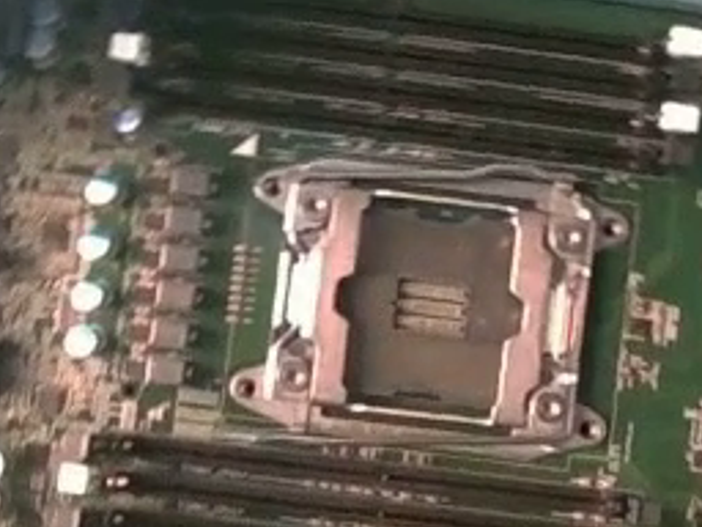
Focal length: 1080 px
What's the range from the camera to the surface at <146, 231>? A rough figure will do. approx. 306 millimetres
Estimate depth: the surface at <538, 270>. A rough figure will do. approx. 292 millimetres
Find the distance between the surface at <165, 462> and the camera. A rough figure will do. approx. 298 millimetres
